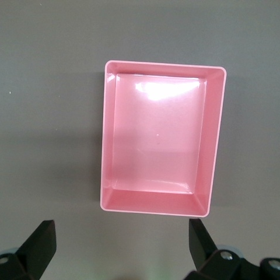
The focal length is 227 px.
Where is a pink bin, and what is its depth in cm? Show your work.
Pixel: (107, 134)
Opposite edges: (103, 135), (217, 142)
Size in the image = √((217 − 103)² + (142 − 135)²) = 114 px
True size ≈ 24.4 cm
Depth = focal length × true size ÷ size in the image = 227 × 24.4 ÷ 114 = 48.6 cm
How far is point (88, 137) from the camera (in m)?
0.574
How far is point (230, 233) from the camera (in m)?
0.608
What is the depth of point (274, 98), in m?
0.543
